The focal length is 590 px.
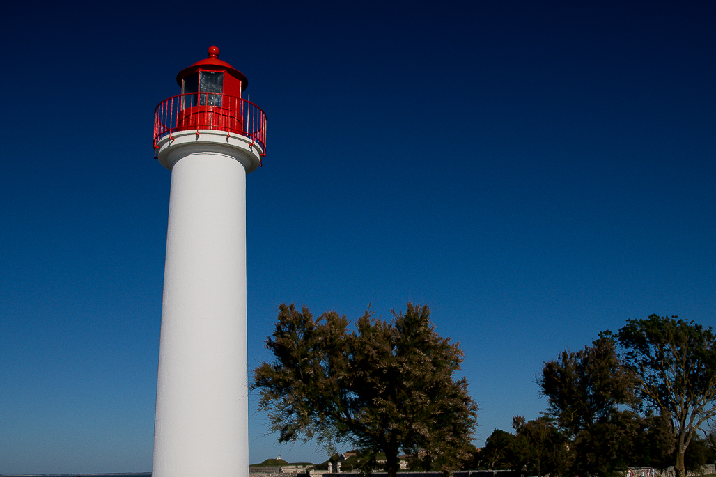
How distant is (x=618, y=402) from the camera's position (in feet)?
63.5

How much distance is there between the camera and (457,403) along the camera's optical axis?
11155 millimetres

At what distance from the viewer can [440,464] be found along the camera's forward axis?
10939 mm

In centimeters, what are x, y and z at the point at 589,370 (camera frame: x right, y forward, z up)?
(790, 1979, -453)

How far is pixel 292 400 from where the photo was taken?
11.7 metres

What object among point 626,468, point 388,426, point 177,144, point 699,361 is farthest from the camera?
point 699,361

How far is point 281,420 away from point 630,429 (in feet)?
42.4

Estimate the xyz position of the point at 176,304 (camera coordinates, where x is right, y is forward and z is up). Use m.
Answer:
(-4.27, 14.04, -1.58)

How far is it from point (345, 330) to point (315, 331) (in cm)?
72

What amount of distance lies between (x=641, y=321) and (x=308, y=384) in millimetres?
32893

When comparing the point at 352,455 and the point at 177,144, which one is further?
the point at 177,144

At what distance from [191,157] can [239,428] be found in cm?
674

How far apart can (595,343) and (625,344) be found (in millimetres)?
21247

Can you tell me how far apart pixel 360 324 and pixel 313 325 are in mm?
1460

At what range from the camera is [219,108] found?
15.3 metres

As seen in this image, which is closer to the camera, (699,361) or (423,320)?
(423,320)

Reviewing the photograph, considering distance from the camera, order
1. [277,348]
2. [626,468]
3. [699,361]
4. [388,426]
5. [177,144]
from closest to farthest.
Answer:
1. [388,426]
2. [277,348]
3. [177,144]
4. [626,468]
5. [699,361]

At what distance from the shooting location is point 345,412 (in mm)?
11442

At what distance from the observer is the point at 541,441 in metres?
27.2

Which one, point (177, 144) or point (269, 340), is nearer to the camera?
point (269, 340)

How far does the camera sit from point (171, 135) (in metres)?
15.1

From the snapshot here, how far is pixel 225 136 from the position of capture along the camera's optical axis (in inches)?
590

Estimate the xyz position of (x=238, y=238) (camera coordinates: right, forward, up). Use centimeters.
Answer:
(-299, 1497, -2)
